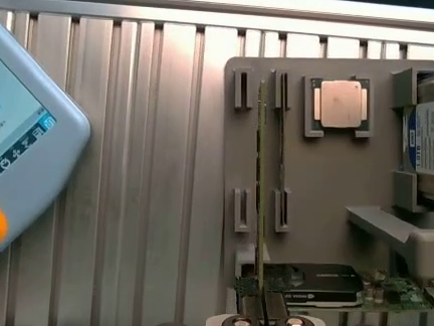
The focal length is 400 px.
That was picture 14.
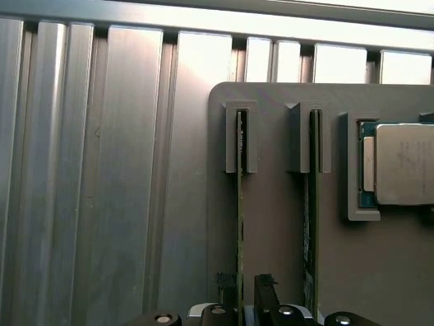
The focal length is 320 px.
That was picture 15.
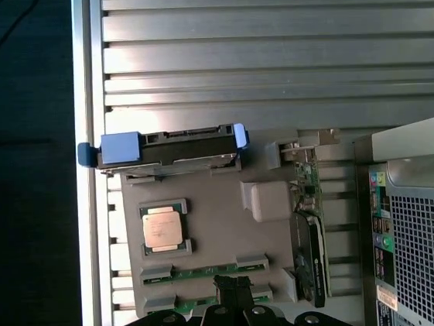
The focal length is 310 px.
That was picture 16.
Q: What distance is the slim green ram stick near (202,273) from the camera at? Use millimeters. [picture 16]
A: Estimated at 352 mm.
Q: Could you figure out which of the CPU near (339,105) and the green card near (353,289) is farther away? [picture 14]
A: The CPU is further away.
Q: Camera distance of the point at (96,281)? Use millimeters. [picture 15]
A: Estimated at 188 mm.
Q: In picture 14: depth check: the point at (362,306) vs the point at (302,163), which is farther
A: That's the point at (302,163).
